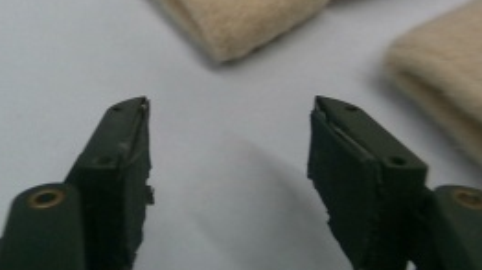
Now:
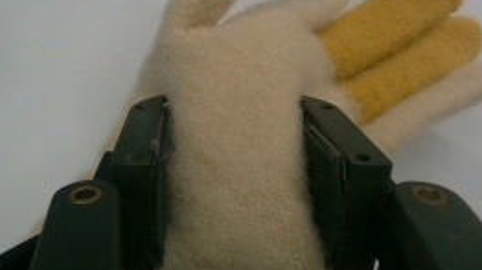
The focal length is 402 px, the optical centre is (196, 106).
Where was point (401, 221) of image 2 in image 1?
on the gripper
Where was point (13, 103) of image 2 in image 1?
out of view
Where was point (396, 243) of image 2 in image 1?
on the gripper
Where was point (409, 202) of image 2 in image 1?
on the gripper
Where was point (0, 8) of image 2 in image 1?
out of view
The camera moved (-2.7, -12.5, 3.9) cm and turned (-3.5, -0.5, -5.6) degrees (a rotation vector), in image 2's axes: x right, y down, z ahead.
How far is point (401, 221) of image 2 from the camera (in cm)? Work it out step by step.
Match in image 1: it moves with the camera, so can't triangulate
Depth by eye ≈ 6.5 cm
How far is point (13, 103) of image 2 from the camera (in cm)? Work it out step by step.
Match in image 1: out of view, so can't triangulate
Depth by eye ≈ 17.3 cm
